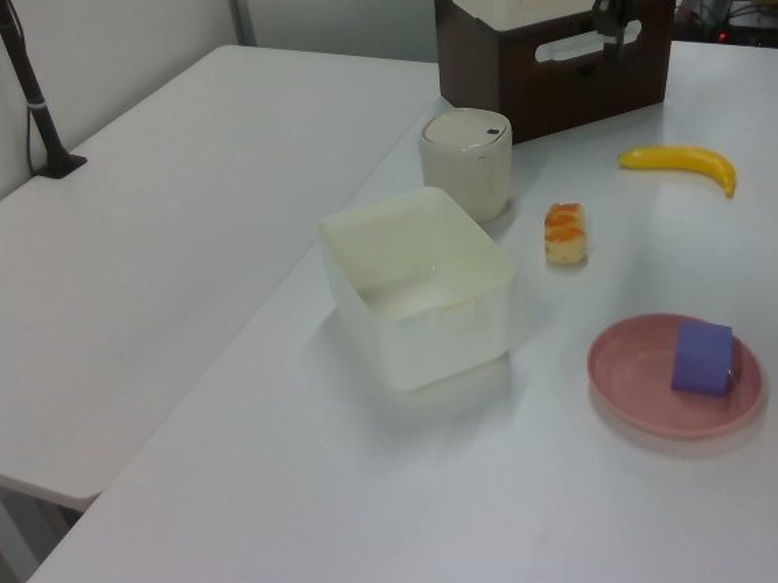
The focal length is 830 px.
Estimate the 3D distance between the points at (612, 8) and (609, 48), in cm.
9.1
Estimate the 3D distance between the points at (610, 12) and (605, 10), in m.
0.007
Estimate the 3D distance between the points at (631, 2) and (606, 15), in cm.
6.7
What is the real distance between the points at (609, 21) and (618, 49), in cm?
7.2
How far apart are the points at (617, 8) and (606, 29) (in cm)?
3.0
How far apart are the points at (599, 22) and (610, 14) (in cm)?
2.9
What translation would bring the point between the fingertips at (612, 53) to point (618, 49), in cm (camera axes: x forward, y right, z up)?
-1.8, 0.5, 0.1
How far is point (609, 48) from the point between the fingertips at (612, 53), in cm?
2.0
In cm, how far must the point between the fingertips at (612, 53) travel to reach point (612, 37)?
3.6
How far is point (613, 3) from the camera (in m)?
1.032
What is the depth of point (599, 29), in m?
1.051
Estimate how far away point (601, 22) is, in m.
1.033
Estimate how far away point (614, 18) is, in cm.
102.3
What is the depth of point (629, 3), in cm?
105.8
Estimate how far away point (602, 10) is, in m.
1.008
